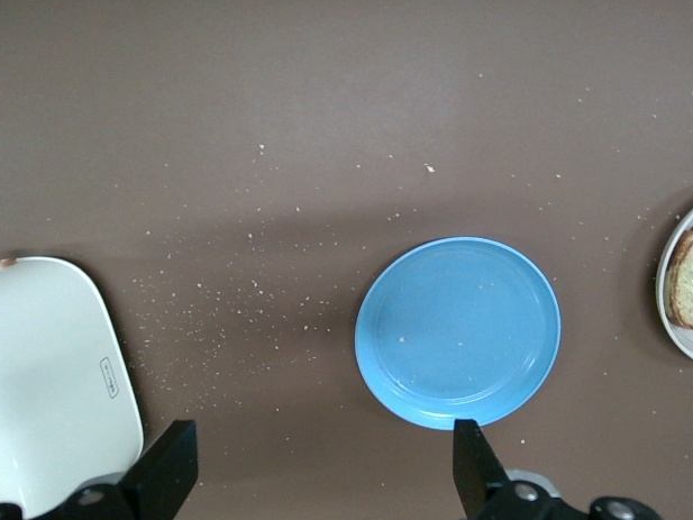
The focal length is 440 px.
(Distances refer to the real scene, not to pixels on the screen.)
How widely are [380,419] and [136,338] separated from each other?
0.26m

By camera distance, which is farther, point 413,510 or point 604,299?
point 413,510

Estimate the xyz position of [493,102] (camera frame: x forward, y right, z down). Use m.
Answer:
(0.392, 0.134, -0.143)

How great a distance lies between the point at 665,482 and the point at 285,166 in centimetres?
54.7

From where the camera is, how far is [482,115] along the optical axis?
394 millimetres

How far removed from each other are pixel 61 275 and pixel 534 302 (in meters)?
0.43

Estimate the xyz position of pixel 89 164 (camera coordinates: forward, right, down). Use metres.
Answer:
(0.395, -0.232, -0.086)

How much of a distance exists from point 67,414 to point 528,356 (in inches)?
16.11

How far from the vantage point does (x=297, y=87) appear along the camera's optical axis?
385 mm

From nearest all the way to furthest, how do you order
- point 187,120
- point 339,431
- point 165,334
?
point 187,120, point 165,334, point 339,431

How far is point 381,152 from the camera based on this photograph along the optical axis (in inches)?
15.71

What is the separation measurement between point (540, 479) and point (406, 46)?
474 millimetres

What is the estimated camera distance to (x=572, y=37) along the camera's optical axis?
1.251ft

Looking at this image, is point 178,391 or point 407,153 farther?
point 178,391

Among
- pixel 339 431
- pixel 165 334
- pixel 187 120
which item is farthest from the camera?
pixel 339 431

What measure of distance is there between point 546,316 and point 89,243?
0.44 metres

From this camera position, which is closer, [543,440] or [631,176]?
[631,176]

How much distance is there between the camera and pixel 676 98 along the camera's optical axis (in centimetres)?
39.4

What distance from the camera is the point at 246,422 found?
45.6 centimetres

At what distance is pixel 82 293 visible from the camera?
1.264 ft

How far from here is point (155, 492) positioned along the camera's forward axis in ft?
0.39

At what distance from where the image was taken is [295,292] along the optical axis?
426 mm

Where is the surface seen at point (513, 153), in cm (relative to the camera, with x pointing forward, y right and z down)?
(40.2, 15.6, -9.9)
